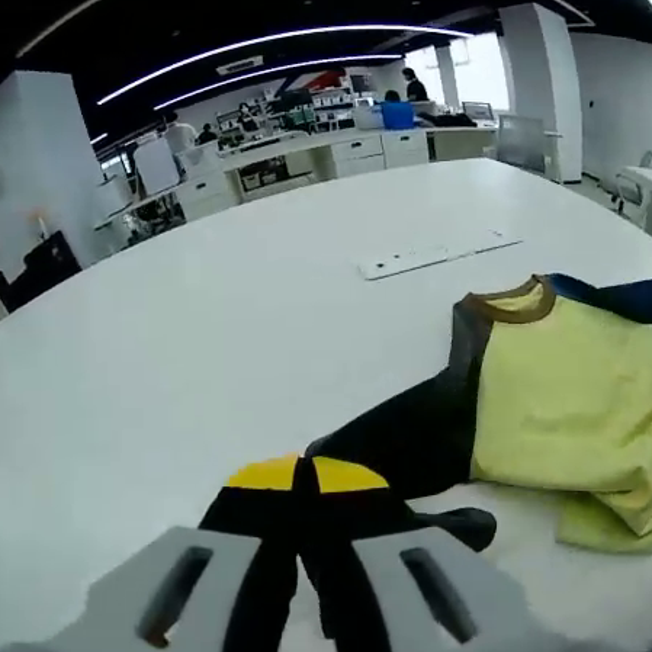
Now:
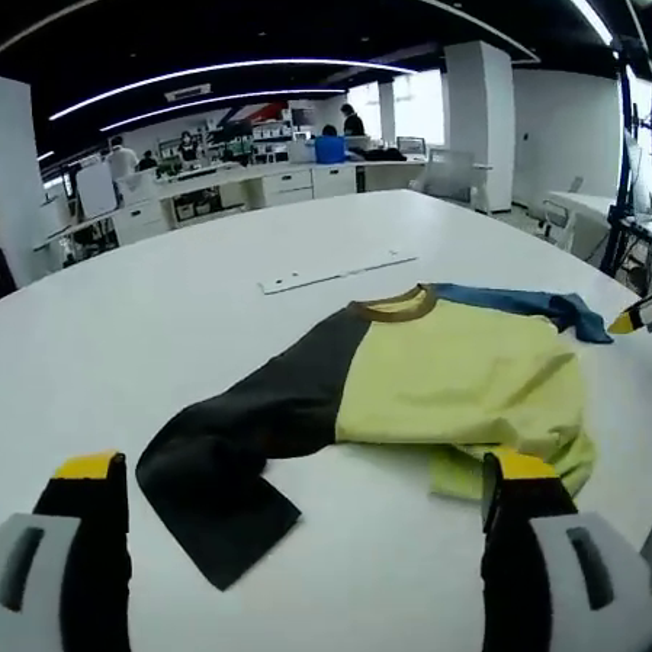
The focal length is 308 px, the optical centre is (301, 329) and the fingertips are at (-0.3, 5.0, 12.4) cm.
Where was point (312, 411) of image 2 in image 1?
[446, 435]
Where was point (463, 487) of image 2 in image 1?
[585, 531]
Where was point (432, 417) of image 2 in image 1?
[560, 447]
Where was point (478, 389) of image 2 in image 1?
[603, 415]
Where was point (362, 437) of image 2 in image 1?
[495, 469]
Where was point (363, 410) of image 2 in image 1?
[495, 434]
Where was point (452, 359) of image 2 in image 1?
[579, 374]
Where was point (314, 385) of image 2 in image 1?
[445, 403]
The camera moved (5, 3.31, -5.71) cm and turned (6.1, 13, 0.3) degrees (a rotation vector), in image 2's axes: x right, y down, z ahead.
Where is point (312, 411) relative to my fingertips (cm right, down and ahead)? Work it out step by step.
Match in image 1: (446, 435)
Lens distortion: too large to triangulate
Estimated depth ≈ 26.9 cm
Right of the camera ≈ 1.1 cm
Down from the camera ≈ 7.4 cm
From the fingertips = (right, down, depth) - fingertips = (1.1, 7.4, 26.9) - (-0.3, 5.0, 12.4) = (1.4, 2.4, 14.5) cm
Between the fingers? no
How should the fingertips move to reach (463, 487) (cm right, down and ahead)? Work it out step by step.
Match in image 1: (585, 531)
Lens distortion: too large to triangulate
Estimated depth ≈ 19.0 cm
Right of the camera ≈ 12.6 cm
Down from the camera ≈ 12.2 cm
From the fingertips = (right, down, depth) - fingertips = (12.6, 12.2, 19.0) - (-0.3, 5.0, 12.4) = (12.9, 7.2, 6.6) cm
Between the fingers? no
